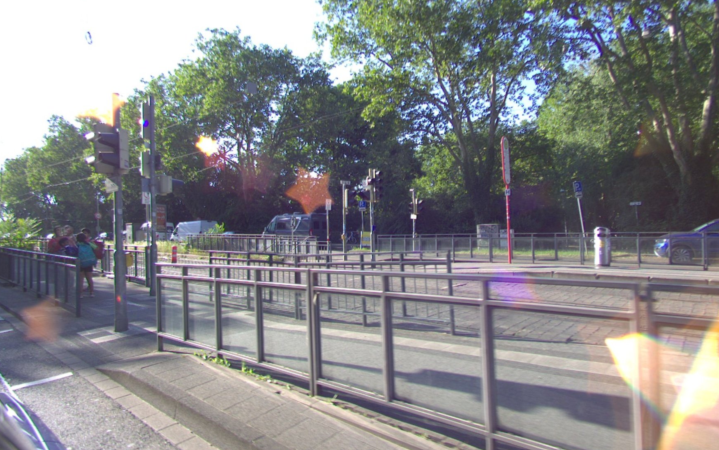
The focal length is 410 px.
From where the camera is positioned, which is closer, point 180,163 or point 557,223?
point 557,223

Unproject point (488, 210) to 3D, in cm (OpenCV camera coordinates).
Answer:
(850, -96, 2712)

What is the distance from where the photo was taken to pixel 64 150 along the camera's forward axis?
6242 centimetres

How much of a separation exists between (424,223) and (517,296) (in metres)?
21.6

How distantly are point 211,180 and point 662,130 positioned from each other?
138ft

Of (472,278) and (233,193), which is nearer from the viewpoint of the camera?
(472,278)

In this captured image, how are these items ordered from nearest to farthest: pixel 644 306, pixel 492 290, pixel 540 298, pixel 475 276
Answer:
pixel 644 306 → pixel 540 298 → pixel 492 290 → pixel 475 276

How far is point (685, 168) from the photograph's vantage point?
75.1 ft

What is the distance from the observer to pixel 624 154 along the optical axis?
2562 cm

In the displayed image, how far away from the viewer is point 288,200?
134ft

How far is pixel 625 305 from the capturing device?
303 inches

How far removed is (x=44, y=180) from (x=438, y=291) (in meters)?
71.2

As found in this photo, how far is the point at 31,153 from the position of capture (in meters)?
59.4

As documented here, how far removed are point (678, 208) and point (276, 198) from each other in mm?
29331

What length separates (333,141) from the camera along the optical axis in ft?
152

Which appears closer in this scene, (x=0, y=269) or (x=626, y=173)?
(x=0, y=269)

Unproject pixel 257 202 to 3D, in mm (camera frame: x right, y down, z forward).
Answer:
(-10579, -2249, 42639)

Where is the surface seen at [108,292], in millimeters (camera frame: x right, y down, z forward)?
(-6276, 1638, 10216)

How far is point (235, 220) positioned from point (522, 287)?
124 feet

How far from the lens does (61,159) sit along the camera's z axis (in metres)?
61.5

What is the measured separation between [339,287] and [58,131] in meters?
70.1

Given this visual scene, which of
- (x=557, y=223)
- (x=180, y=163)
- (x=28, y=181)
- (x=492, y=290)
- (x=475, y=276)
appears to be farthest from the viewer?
(x=28, y=181)

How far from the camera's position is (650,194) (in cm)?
2202
